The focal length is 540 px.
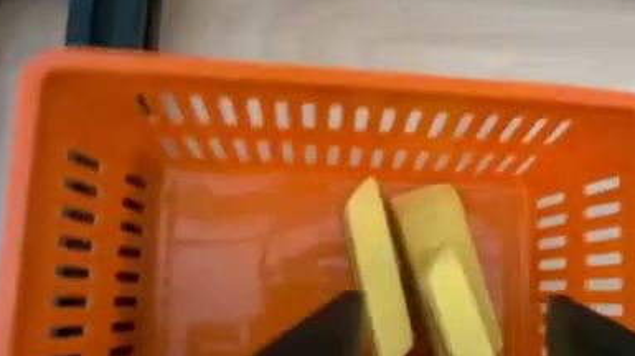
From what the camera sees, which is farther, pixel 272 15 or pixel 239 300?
pixel 272 15

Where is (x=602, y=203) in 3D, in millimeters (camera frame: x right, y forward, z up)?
(80, 140, -7)

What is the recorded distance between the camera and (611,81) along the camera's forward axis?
0.191 m

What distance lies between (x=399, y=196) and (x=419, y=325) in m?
0.042

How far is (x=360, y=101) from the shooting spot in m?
0.137

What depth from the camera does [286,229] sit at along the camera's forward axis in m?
0.177

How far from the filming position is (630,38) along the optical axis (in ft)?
0.638

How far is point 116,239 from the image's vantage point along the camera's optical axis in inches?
6.16

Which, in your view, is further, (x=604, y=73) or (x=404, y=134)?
(x=604, y=73)

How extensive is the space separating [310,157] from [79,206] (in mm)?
64

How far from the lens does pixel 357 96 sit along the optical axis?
13.5 cm

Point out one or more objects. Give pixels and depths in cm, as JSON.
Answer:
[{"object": "orange tray", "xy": [103, 252], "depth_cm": 15.0}]

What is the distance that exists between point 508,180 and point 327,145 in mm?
65

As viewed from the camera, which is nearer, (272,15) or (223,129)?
(223,129)

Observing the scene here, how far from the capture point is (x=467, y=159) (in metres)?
0.164

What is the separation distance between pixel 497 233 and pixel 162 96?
113mm

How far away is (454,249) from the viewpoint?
0.163 meters

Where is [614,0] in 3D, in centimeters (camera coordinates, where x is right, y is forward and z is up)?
(11.5, 19.8, 7.0)
